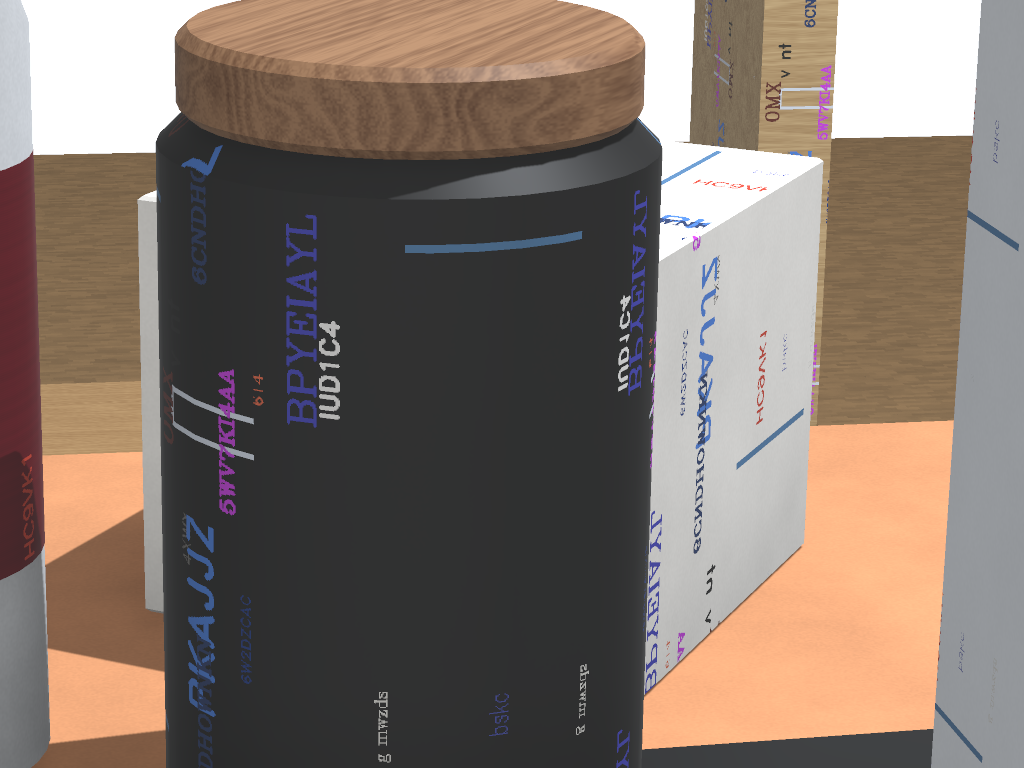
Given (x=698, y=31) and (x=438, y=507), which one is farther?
(x=698, y=31)

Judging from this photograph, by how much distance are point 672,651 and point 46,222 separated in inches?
156.37

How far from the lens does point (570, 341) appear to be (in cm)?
48.2

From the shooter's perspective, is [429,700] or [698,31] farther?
[698,31]

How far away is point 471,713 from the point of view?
1.616 feet

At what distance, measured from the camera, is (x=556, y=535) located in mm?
491

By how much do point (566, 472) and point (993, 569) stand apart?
7.4cm

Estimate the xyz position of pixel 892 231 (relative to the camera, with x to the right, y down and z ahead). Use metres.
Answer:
(0.586, -0.235, 4.537)

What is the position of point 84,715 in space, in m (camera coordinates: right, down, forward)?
(-0.084, 0.065, 0.577)

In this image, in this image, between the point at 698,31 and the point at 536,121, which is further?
the point at 698,31

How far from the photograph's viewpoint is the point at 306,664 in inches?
19.34

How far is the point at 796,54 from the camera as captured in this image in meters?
2.543

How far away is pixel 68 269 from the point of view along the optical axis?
13.876 ft

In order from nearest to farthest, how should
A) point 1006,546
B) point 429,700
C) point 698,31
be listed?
point 1006,546, point 429,700, point 698,31

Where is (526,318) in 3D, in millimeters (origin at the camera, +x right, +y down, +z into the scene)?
(2, -11, 476)

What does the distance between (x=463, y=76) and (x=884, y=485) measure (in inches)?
11.11

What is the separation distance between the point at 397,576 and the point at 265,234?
60 millimetres

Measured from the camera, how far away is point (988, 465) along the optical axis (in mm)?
458

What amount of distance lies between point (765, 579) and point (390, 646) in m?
0.182

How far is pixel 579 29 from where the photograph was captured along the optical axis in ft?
1.640

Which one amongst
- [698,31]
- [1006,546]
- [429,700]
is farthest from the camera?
[698,31]

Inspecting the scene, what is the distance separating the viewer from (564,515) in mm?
491

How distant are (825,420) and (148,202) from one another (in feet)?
9.990
